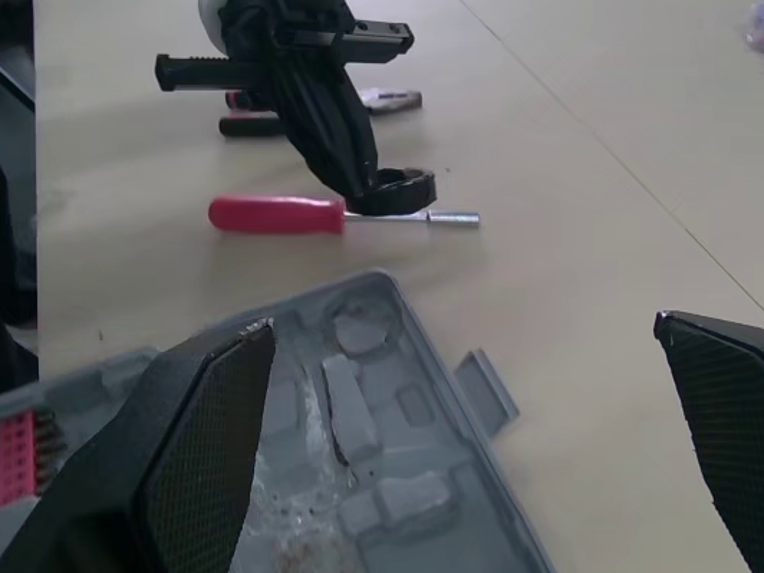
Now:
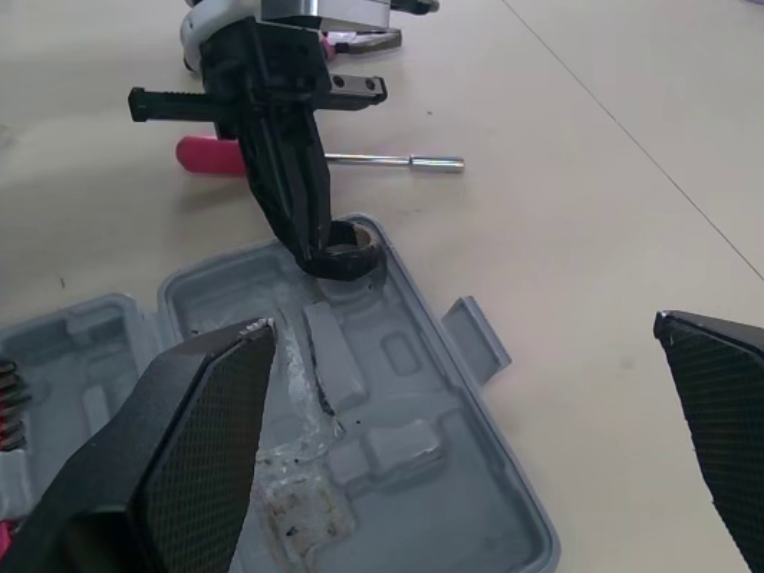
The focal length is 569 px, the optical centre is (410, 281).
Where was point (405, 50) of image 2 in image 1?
[426, 112]
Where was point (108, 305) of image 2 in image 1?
[140, 358]
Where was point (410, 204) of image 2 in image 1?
[426, 259]
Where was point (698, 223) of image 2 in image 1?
[714, 274]
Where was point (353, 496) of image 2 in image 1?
[365, 547]
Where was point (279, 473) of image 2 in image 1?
[294, 523]
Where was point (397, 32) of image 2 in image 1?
[417, 94]
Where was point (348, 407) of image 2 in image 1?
[362, 458]
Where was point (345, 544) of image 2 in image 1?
out of view
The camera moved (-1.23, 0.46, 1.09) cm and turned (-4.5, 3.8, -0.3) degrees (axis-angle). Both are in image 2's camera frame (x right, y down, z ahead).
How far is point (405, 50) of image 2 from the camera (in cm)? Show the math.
In image 1: (426, 112)
Lens distortion: small
With the camera's turn undone = (426, 112) rotated by (4.5, -3.8, 0.3) degrees = (389, 62)
Disparity in x = 389 − 405 = -16 px
Pixels from centre = 389 − 410 = -21 px
Depth = (focal length × move right − pixels from centre × move ahead) ÷ disparity = (569 × (-1.23) − (-21) × 1.09) ÷ (-16) = (-699.87 − (-22.89)) ÷ (-16) = -676.98 ÷ (-16) = 42.3 cm
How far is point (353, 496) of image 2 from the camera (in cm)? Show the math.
In image 1: (365, 547)
Lens distortion: small
With the camera's turn undone = (365, 547) rotated by (4.5, -3.8, 0.3) degrees = (328, 496)
Disparity in x = 328 − 353 = -25 px
Pixels from centre = 328 − 410 = -82 px
Depth = (focal length × move right − pixels from centre × move ahead) ÷ disparity = (569 × (-1.23) − (-82) × 1.09) ÷ (-25) = (-699.87 − (-89.38)) ÷ (-25) = -610.49 ÷ (-25) = 24.4 cm
